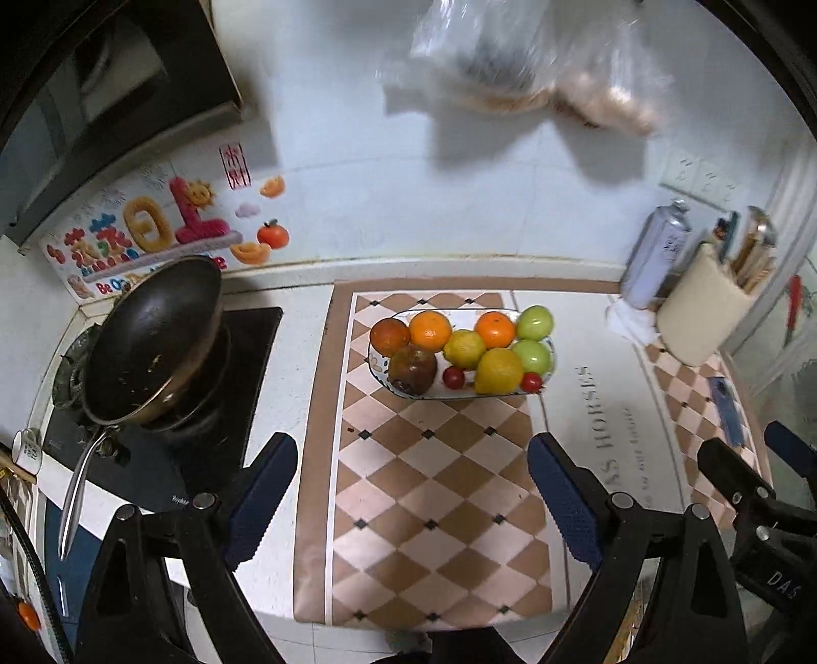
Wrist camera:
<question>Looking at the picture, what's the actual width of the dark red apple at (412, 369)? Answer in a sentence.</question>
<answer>I'd estimate 6.3 centimetres.</answer>
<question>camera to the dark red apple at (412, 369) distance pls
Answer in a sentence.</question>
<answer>I'd say 38.9 centimetres.</answer>
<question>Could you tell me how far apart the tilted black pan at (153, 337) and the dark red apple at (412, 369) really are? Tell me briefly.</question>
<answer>Roughly 46.5 centimetres in a straight line.</answer>
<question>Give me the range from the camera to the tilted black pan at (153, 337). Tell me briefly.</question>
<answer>42.1 centimetres or so.</answer>
